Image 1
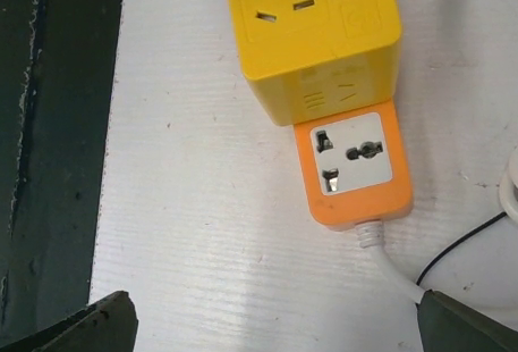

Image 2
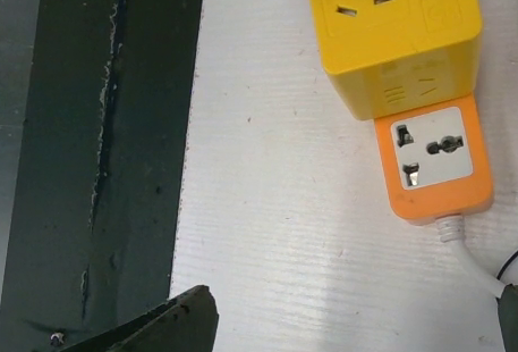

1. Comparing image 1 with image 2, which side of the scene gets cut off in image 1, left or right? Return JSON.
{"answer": "left"}
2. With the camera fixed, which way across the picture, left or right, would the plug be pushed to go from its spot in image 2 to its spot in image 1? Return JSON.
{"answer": "left"}
